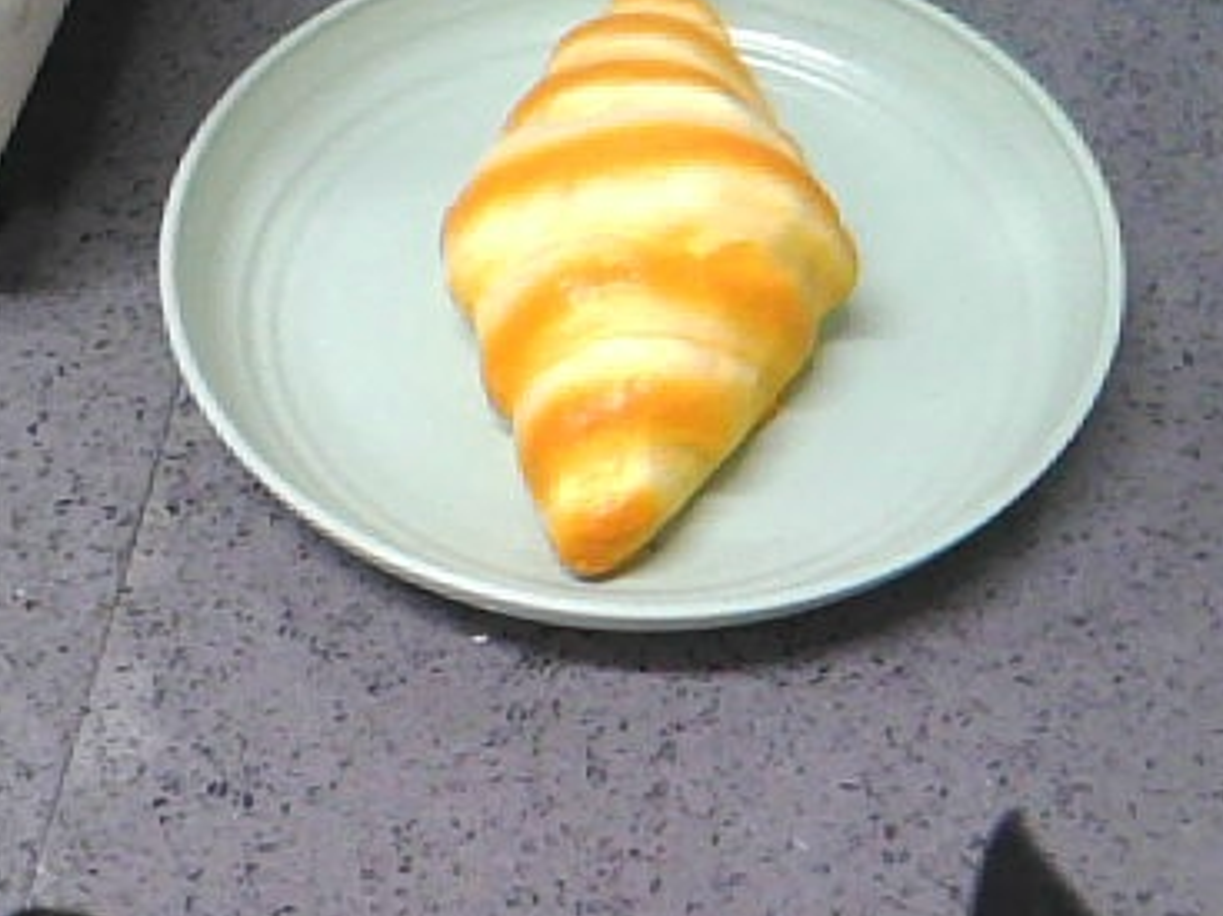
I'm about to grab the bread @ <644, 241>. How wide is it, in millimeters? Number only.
74

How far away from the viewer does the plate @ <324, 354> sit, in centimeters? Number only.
35.3

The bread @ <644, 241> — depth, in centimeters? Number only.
31.2

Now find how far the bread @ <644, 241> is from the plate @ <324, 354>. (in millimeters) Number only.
79

